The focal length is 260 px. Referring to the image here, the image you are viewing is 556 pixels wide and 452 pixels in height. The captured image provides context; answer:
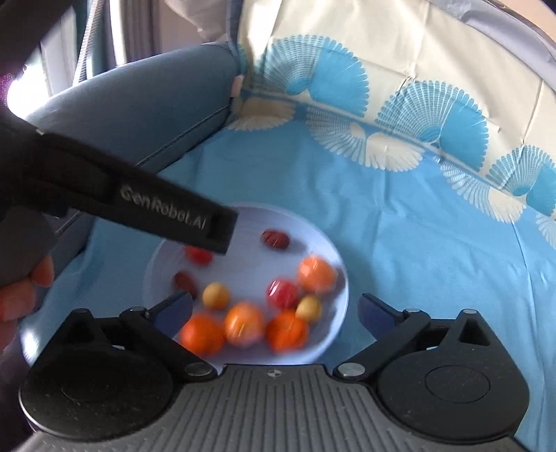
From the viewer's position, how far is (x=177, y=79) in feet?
1.22

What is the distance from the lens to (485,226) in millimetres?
361

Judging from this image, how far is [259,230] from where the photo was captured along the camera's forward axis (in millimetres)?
303

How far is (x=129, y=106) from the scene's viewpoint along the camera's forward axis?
0.30m

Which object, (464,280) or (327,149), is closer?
(464,280)

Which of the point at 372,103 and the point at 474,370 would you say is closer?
the point at 474,370

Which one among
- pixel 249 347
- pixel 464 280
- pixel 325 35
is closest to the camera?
pixel 249 347

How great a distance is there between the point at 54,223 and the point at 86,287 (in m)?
0.08

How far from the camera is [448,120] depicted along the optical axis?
1.397 feet

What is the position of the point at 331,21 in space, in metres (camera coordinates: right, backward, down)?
(0.116, -0.398, -0.441)

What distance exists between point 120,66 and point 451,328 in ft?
2.89

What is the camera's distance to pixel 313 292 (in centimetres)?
24.4

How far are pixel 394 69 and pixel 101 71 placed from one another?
2.688ft

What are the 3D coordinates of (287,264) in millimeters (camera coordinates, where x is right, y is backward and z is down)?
(13, -281, 33)

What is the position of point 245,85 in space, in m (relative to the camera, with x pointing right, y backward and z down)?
(-0.069, -0.526, -0.338)

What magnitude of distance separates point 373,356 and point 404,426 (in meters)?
0.03

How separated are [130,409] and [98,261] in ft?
0.89

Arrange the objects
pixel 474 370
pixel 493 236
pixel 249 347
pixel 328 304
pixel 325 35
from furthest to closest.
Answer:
pixel 325 35 → pixel 493 236 → pixel 328 304 → pixel 249 347 → pixel 474 370

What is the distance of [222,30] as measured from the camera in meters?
0.52

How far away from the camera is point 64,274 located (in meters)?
0.22

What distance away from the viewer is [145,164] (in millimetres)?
347

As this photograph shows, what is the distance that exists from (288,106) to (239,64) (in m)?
0.15
